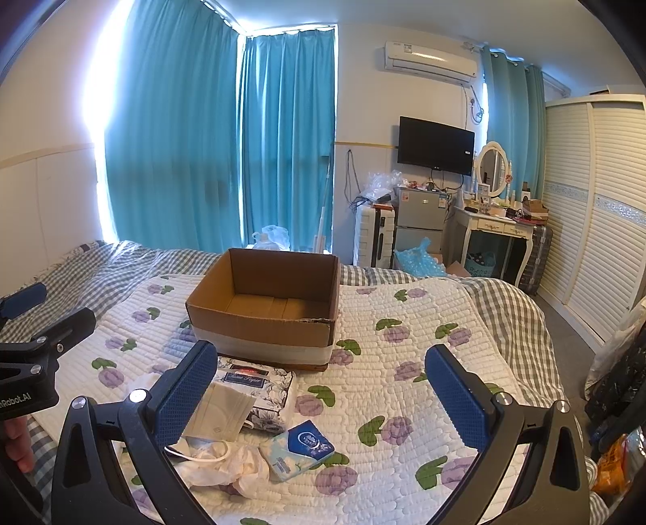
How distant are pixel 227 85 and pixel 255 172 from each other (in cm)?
92.7

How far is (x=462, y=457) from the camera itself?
19.3 cm

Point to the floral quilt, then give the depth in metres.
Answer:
(404,388), 0.326 metres

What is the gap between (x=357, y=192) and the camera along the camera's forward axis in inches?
84.61

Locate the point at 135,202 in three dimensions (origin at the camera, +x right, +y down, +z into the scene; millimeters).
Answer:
(-1006, -373, 1026)

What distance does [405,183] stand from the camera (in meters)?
1.844

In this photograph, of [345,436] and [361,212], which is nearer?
[345,436]

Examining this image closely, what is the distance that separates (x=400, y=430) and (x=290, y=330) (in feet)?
0.651

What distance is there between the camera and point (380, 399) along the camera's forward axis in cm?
31.8

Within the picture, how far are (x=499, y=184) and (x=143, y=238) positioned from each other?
9.267 ft

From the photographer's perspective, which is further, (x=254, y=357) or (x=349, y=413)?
(x=254, y=357)

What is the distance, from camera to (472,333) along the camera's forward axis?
0.376 metres

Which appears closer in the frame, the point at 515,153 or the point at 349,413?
the point at 349,413

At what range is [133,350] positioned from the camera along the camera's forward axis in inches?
13.15

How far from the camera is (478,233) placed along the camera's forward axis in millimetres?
1935

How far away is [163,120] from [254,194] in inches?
49.75

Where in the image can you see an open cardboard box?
(267, 313)

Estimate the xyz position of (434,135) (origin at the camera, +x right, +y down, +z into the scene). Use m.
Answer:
(0.968, -1.175, 1.767)

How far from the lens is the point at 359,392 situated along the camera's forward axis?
1.096 feet

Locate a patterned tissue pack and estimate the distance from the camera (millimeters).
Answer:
(259, 384), 274 millimeters
